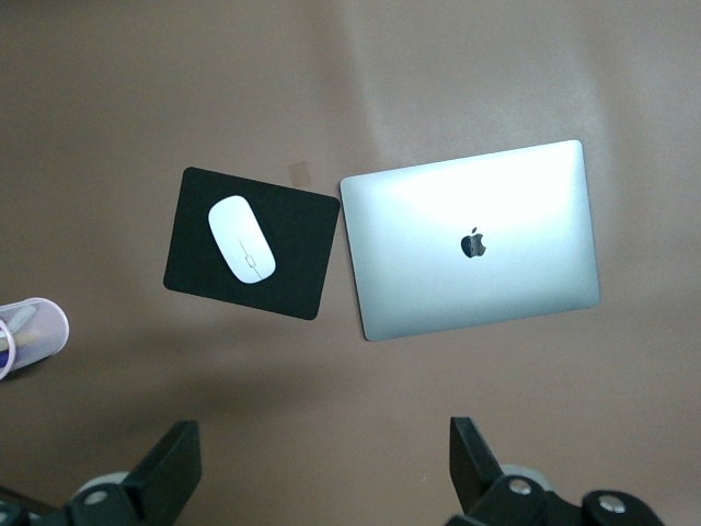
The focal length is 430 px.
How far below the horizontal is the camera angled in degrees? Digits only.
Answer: 86
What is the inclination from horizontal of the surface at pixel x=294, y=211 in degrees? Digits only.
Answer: 0
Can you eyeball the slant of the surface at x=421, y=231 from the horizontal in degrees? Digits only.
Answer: 0
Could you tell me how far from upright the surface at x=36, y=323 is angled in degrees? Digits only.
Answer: 2
